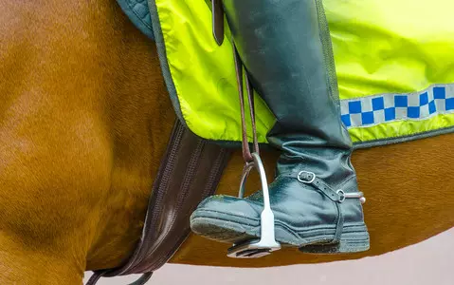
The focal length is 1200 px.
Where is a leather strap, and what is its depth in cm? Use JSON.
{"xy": [243, 108], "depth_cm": 188.3}
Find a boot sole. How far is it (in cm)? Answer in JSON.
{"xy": [283, 233], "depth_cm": 185.2}
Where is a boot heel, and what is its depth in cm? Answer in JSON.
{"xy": [342, 245], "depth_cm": 193.2}
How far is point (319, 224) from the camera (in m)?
1.902
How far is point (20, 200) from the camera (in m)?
1.816
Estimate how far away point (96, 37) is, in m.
1.854
